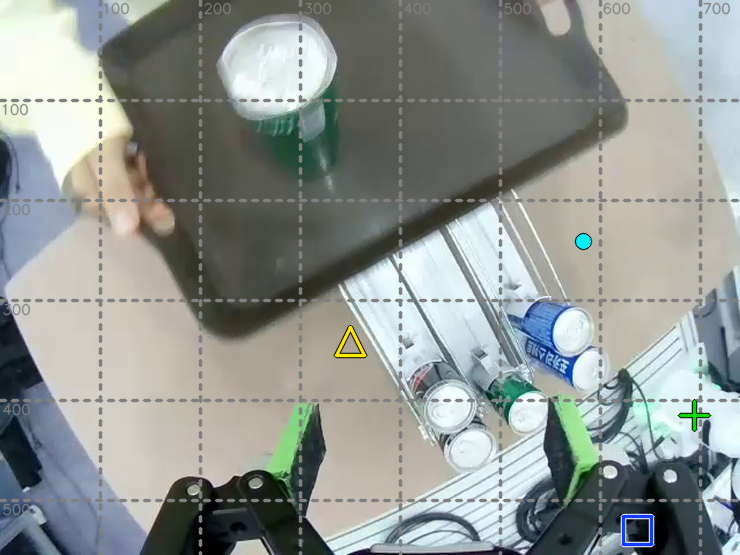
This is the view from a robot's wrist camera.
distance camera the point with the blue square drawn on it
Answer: 78 millimetres.
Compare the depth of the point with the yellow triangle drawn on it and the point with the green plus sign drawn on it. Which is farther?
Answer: The point with the green plus sign drawn on it.
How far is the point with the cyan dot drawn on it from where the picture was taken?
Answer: 541 millimetres.
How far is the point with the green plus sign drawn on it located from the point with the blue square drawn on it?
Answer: 808 millimetres.
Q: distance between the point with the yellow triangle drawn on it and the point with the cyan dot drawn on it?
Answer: 354 millimetres.
